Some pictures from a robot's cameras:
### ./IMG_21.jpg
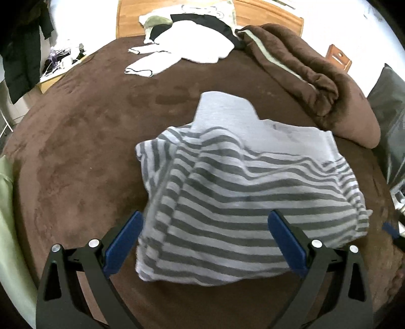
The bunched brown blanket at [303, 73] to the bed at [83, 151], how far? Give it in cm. 67.7
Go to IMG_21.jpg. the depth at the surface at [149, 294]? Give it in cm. 12.6
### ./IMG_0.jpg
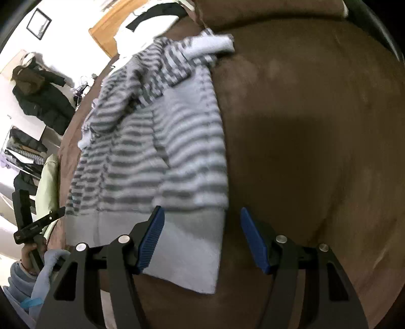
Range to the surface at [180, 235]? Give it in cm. 12.9
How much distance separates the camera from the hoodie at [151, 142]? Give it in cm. 19.8
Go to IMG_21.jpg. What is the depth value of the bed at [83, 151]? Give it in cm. 21.7
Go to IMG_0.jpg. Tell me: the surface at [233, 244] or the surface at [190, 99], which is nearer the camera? surface at [233, 244]
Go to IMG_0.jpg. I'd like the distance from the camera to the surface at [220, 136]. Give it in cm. 14.6
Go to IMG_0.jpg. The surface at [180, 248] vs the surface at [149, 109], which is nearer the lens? surface at [180, 248]
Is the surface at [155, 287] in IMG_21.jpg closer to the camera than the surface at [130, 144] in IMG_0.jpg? Yes
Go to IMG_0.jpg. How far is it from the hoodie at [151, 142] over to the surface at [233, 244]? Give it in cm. 15.8
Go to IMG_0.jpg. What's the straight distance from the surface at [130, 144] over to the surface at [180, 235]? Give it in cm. 16.2
